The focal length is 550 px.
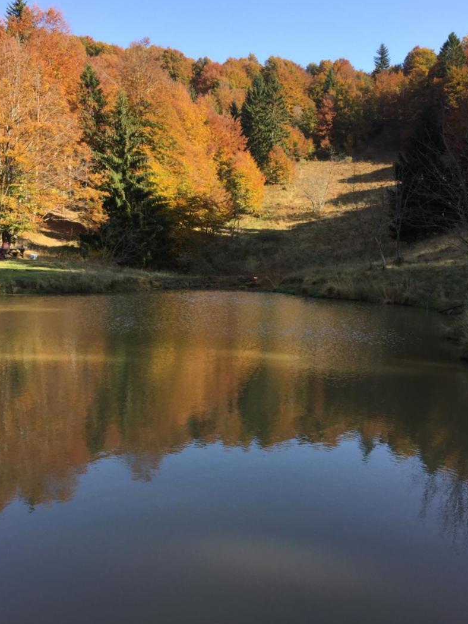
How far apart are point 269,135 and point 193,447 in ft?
214

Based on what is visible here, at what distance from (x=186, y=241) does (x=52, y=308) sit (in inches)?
877

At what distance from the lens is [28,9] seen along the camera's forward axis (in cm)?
4549

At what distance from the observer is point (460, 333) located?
15.6m

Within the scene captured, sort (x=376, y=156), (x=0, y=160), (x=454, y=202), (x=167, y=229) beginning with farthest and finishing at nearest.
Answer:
(x=376, y=156), (x=167, y=229), (x=0, y=160), (x=454, y=202)

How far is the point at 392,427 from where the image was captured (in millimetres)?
7872

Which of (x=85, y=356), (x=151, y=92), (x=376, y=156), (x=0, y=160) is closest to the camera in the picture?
(x=85, y=356)

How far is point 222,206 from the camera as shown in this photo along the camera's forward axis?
1706 inches

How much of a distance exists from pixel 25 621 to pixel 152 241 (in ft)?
109

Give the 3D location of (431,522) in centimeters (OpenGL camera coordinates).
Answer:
(181, -193, -506)

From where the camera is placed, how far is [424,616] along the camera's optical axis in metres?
3.61

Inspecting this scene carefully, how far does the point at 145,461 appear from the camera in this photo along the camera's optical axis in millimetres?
6084

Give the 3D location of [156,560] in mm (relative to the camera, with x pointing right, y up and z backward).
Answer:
(-584, -1870, -4100)

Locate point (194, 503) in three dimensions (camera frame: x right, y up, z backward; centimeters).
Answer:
(-37, -179, -510)

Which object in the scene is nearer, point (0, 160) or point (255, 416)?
point (255, 416)

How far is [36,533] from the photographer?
4.43 meters

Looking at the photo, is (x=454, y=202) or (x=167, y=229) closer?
(x=454, y=202)

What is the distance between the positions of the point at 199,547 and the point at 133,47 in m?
52.5

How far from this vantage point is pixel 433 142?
36530 millimetres

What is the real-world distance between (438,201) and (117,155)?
20.7 m

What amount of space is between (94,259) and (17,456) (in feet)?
95.1

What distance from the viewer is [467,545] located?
15.3 feet

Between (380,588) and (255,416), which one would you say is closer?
(380,588)
